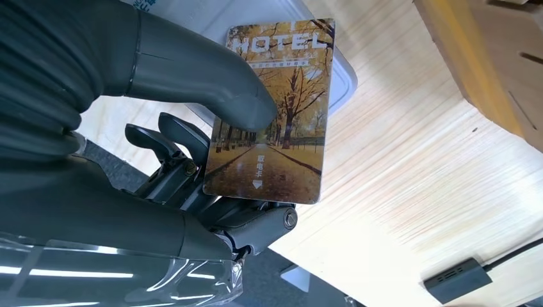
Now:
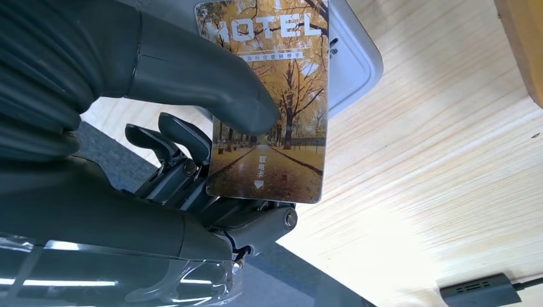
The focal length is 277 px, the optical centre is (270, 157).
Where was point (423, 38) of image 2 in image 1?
[382, 58]
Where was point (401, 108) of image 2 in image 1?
[372, 114]
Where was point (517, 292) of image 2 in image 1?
[487, 273]
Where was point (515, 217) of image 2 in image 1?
[472, 202]
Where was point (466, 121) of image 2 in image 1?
[423, 122]
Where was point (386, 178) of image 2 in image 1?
[366, 176]
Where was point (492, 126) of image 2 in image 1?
[442, 124]
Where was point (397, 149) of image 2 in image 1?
[373, 150]
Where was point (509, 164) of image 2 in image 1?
[460, 155]
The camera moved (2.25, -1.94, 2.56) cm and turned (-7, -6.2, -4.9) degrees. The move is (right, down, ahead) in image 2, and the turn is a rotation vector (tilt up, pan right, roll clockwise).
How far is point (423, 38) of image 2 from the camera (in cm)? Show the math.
Match in image 1: (382, 58)
Lens distortion: small
With the camera's turn undone = (382, 58) rotated by (7, 6.2, 4.9) degrees = (437, 24)
Parallax in x = 437 − 423 = 14 px
Pixels from centre = 437 − 270 = 167 px
Depth = (focal length × move right − pixels from centre × move ahead) / parallax = (277 × 2.25 − 167 × 2.56) / 14 = (623.25 − 427.52) / 14 = 195.73 / 14 = 14.0 cm
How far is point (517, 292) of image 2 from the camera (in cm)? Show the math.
Match in image 1: (487, 273)
Lens distortion: small
With the camera's turn undone = (487, 273) rotated by (7, 6.2, 4.9) degrees = (517, 264)
Parallax in y = 264 − 292 = -28 px
Pixels from centre = 264 − 157 = 107 px
Depth = (focal length × move down − pixels from centre × move ahead) / parallax = (277 × (-1.94) − 107 × 2.56) / (-28) = (-537.38 − 273.92) / (-28) = -811.3 / (-28) = 29.0 cm
